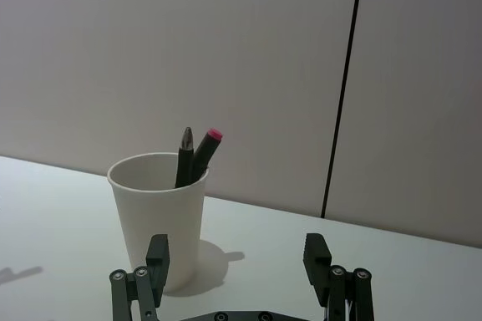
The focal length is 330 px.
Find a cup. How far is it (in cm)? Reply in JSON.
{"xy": [152, 207], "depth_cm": 25.6}
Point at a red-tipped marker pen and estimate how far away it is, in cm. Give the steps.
Location: (211, 140)
Edge pixels: (191, 178), (216, 130)
Span in pixels = √((216 - 191)² + (178 - 130)²) = 54 px
Physical span ≈ 4.8 cm
Depth = focal length · physical span / span in pixels = 330 · 4.8 / 54 = 29.3 cm
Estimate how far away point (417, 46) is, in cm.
33.1
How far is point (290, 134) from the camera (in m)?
0.414
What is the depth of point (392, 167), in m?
0.386
